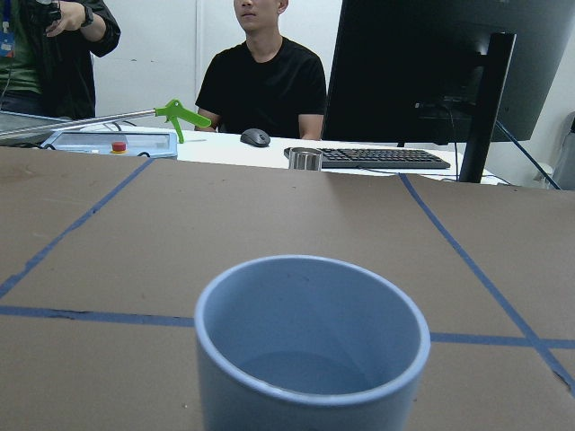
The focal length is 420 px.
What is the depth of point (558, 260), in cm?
43.9
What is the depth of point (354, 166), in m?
1.09
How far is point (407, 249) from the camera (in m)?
0.44
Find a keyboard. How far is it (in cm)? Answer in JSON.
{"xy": [334, 157], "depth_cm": 109.0}
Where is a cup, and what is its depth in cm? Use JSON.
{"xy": [312, 343], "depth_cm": 18.5}
